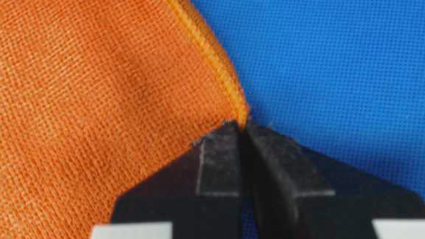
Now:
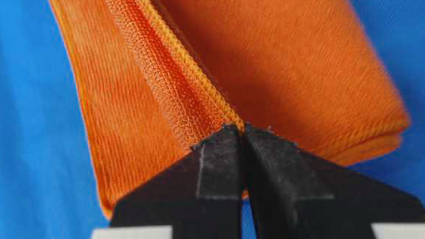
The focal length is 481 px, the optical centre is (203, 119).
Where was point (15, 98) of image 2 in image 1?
out of view
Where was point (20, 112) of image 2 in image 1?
out of view
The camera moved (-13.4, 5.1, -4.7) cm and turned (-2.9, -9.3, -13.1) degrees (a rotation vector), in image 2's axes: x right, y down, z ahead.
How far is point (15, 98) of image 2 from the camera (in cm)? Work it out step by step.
In image 1: out of view, so can't triangulate
Depth by eye ≈ 24.2 cm
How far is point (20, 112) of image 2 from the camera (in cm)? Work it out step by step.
In image 1: out of view, so can't triangulate
Depth by eye ≈ 24.0 cm
